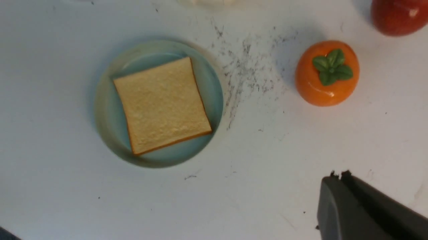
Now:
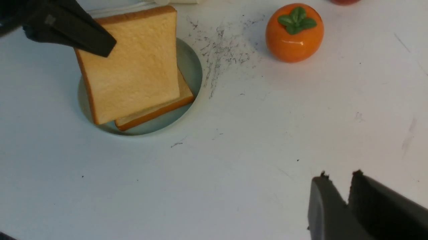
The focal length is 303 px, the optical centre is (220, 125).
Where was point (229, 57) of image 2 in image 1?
[253, 82]
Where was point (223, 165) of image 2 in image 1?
[233, 205]
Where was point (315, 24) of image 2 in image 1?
[350, 76]
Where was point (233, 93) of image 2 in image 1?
[251, 126]
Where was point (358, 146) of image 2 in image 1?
hidden
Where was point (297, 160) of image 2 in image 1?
[305, 211]
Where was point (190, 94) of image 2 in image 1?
[209, 128]
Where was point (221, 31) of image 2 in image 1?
[247, 46]
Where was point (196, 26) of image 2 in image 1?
[220, 34]
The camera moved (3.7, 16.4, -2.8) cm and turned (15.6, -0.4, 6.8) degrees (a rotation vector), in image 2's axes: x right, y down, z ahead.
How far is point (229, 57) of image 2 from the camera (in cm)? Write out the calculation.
In image 1: (253, 82)
Lens distortion: small
With the camera's turn undone = (253, 82) rotated by (-15.6, 0.4, -6.8) degrees = (255, 161)
Parallax in y = 161 - 57 = 104 px
Pixels from centre = 161 - 125 = 36 px
Depth = (focal length · move down - pixels from centre · move ahead) / parallax = (303 · 16.4 - 36 · (-2.8)) / 104 = (4969.2 - (-100.8)) / 104 = 5070 / 104 = 48.8 cm
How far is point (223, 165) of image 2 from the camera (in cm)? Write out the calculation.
In image 1: (233, 205)
Lens distortion: small
With the camera's turn undone = (233, 205) rotated by (-15.6, 0.4, -6.8) degrees = (253, 300)
Parallax in y = 300 - 165 = 135 px
Pixels from centre = 300 - 125 = 175 px
Depth = (focal length · move down - pixels from centre · move ahead) / parallax = (303 · 16.4 - 175 · (-2.8)) / 135 = (4969.2 - (-490)) / 135 = 5459.2 / 135 = 40.4 cm
